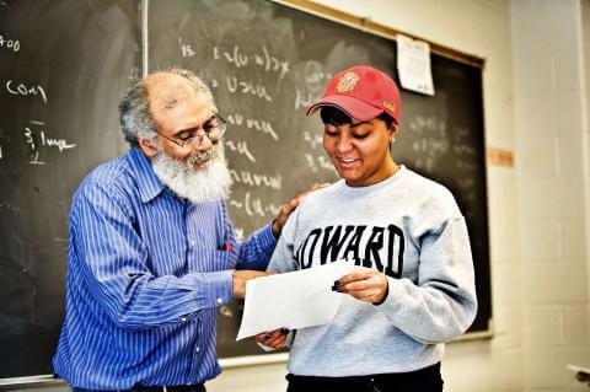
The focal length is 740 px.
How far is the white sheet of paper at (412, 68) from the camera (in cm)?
340.8
